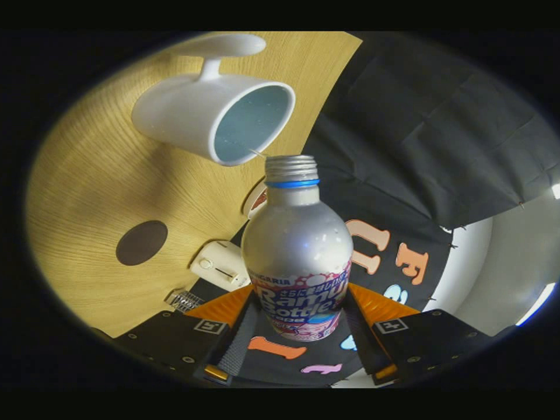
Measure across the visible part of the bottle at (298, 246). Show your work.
True size ≈ 6.1 cm
Edge pixels: (246, 266), (347, 228)
Apparent size = √((347 − 246)² + (266 − 228)²) = 108 px
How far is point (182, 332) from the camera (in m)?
0.06
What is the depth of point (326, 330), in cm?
12.7
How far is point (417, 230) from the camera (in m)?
0.92
